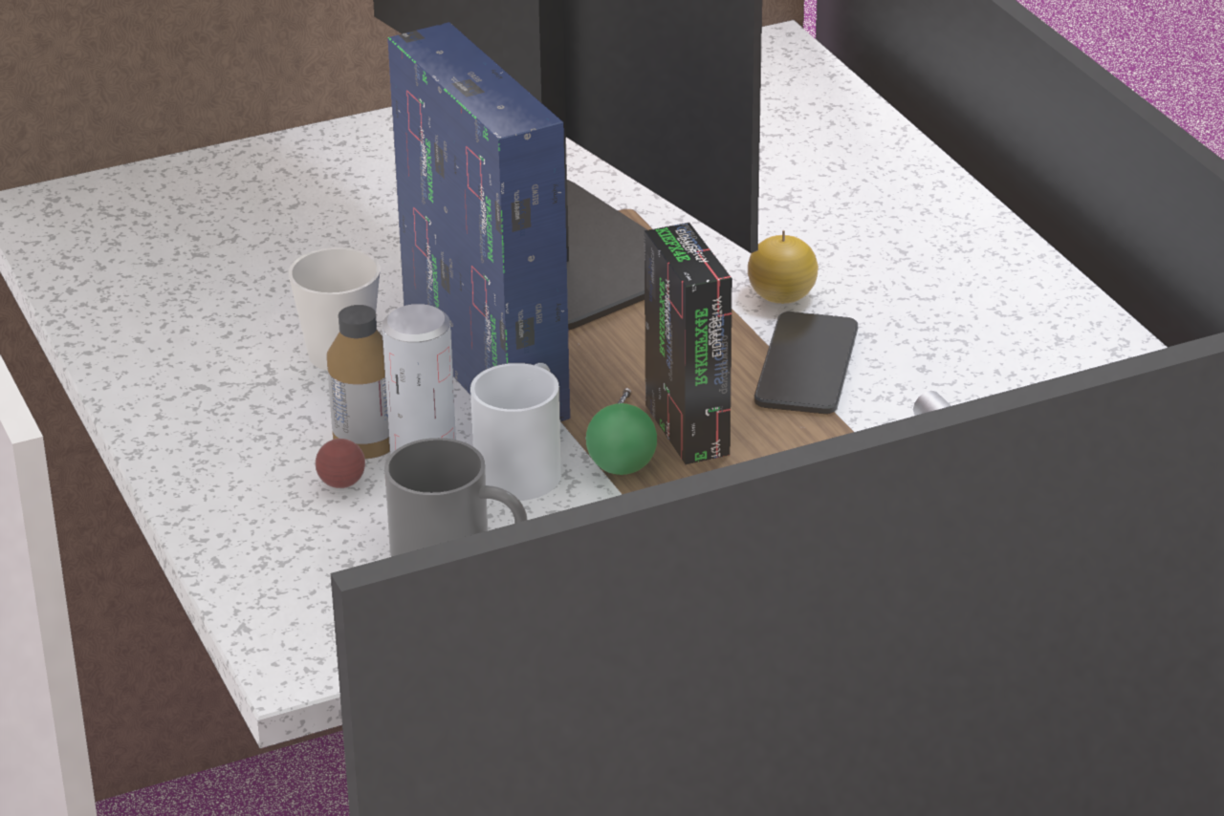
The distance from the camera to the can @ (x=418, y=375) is 2.32 meters.
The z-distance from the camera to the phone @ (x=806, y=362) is 2.49 meters.
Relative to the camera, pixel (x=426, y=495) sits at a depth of 2.22 meters.
